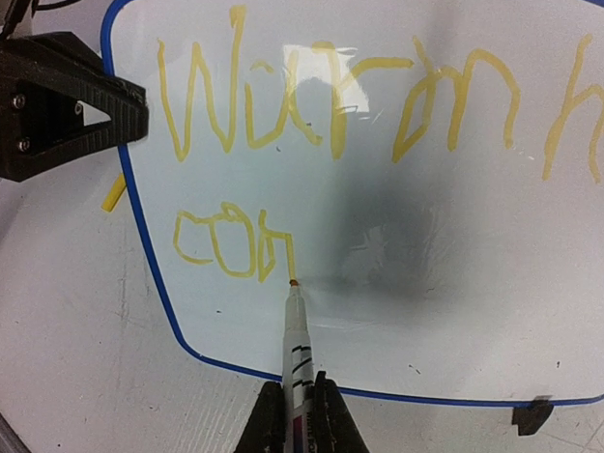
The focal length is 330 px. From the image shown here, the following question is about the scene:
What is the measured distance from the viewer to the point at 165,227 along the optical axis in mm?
150

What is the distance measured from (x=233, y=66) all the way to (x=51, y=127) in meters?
0.101

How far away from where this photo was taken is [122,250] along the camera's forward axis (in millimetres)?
278

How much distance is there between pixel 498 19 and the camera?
7.6cm

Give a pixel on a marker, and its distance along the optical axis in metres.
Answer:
(292, 333), 0.113 metres

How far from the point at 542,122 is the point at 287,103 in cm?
8.8

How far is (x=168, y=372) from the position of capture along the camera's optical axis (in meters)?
0.224

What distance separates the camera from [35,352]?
9.63 inches

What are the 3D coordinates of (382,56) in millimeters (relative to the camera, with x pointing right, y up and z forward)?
(25, 53, 93)

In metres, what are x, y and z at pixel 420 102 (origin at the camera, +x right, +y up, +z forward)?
(0.038, 0.040, 0.097)

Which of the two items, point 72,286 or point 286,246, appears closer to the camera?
point 286,246

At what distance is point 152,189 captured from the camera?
5.57 inches

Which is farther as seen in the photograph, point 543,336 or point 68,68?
point 543,336

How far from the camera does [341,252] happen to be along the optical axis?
133mm

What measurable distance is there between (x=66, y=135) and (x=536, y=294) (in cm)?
22.9

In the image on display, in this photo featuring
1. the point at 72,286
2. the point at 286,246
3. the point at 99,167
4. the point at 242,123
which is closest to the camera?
the point at 242,123

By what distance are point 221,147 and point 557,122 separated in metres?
0.122

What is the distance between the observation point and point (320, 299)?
0.485ft
